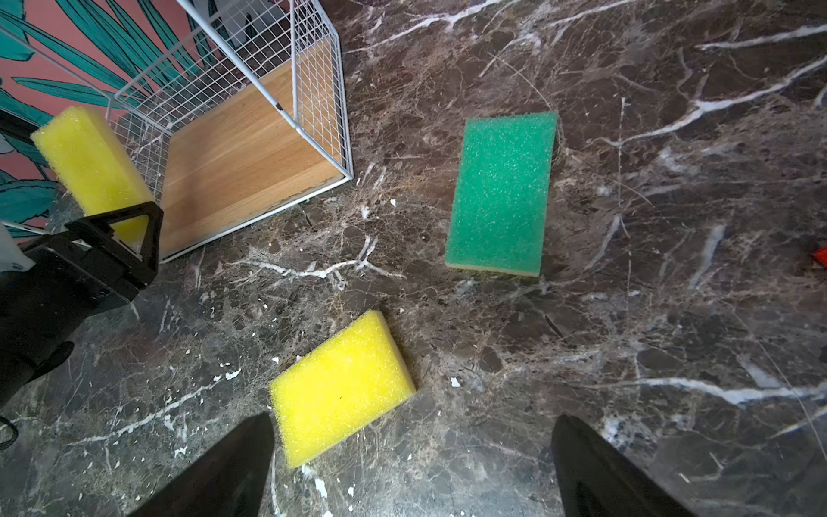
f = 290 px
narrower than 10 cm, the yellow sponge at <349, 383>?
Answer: yes
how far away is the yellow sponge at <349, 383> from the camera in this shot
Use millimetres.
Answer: roughly 223 mm
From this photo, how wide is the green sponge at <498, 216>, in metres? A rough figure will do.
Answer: roughly 0.07 m
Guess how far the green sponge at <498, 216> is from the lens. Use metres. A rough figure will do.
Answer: roughly 0.21 m
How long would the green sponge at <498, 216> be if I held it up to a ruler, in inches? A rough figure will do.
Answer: roughly 5 in
